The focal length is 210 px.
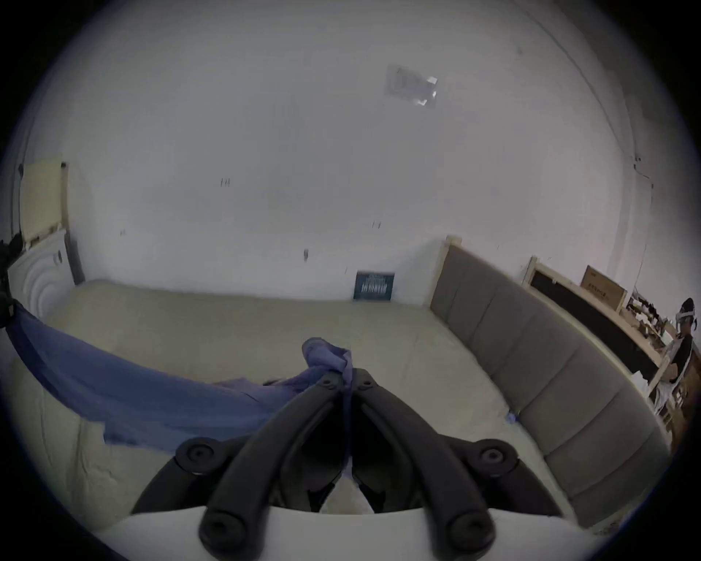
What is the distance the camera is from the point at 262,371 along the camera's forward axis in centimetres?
46.2

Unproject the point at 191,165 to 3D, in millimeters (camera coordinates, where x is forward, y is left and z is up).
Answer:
(550, 598, 435)

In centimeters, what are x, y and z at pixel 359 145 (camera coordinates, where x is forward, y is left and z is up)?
(64.2, -3.0, 48.3)

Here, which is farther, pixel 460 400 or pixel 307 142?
pixel 307 142

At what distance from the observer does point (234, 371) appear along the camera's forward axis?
1.448ft

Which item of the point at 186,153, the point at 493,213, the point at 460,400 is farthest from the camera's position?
the point at 493,213

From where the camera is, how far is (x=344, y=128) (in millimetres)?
605

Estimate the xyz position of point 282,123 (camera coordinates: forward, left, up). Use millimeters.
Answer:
(560, 235, 547)

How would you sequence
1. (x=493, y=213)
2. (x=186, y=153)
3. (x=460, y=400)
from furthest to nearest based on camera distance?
(x=493, y=213) → (x=186, y=153) → (x=460, y=400)

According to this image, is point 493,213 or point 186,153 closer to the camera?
point 186,153

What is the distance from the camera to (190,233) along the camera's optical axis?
0.661 m

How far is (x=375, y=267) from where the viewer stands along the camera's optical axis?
873mm

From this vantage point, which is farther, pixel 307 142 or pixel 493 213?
pixel 493 213

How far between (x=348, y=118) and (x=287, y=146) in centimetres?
23.7

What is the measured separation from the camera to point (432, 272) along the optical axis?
91.6cm

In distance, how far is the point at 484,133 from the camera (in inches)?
25.76

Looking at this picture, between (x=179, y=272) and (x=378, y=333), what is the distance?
0.872 m

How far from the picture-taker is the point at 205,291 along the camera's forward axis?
2.441 ft

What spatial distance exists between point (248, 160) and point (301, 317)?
1.956ft

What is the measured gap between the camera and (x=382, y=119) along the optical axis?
0.604m

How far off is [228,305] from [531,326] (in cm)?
96.5

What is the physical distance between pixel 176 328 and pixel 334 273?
0.636 metres

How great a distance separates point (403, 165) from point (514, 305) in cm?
61.4
